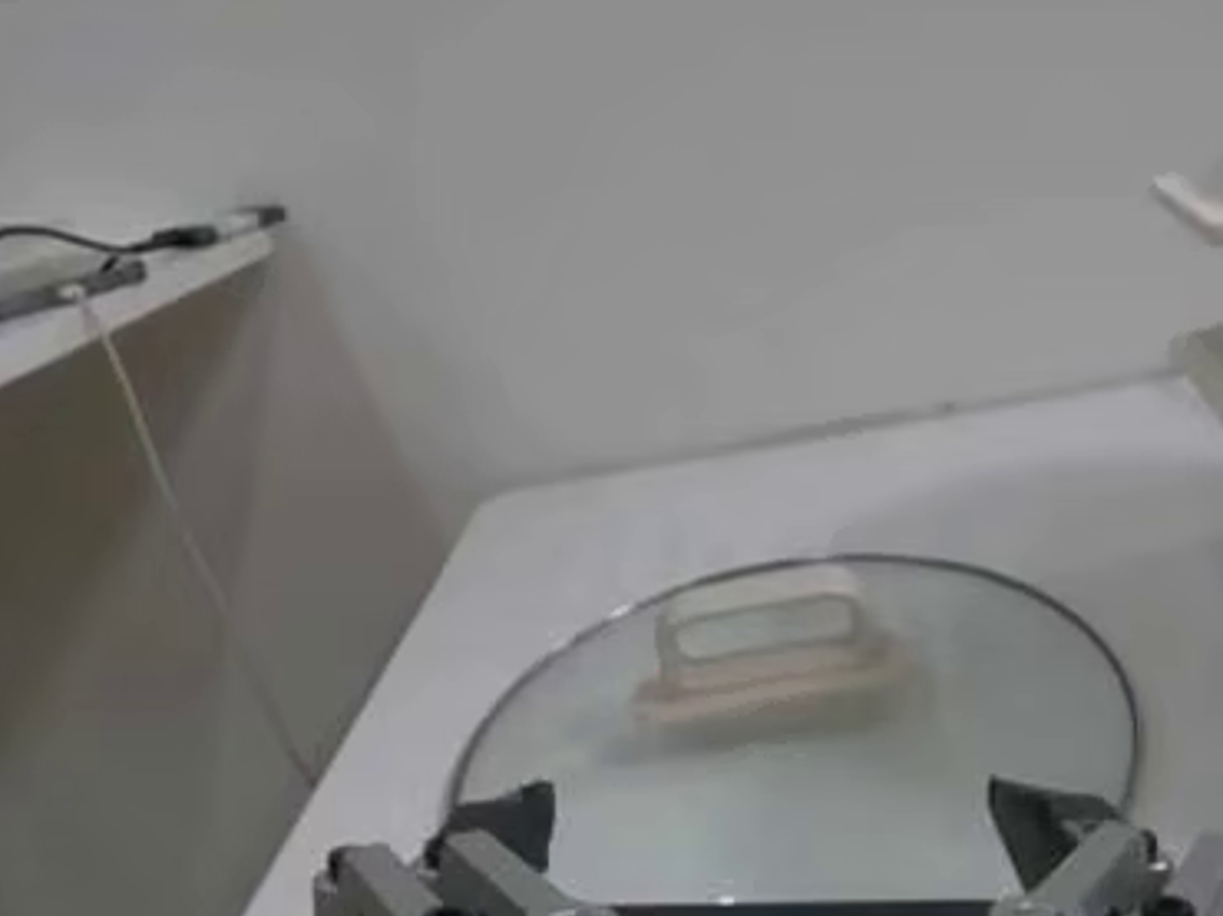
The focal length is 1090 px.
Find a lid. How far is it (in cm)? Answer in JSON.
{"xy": [768, 732], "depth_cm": 45.9}
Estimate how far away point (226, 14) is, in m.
0.67
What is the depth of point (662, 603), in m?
0.58
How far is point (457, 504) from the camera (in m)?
0.80
